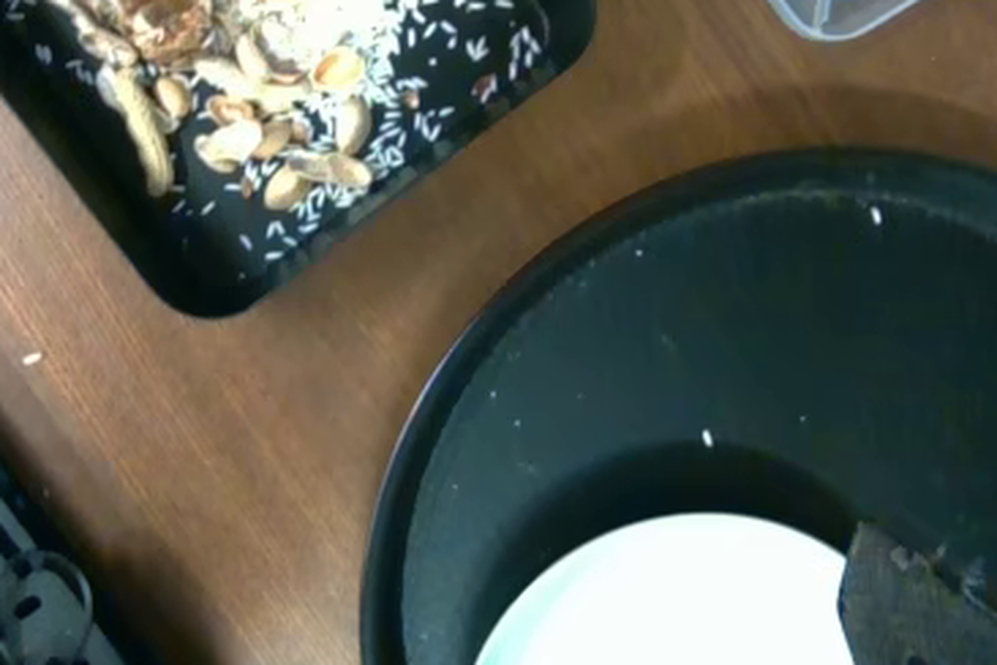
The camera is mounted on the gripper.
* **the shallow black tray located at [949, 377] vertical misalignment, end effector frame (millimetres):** 129 down
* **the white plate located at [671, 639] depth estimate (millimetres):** 358
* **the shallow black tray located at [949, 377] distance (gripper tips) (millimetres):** 338
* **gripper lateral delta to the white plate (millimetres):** 102 to the right
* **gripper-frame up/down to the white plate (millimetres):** 225 down
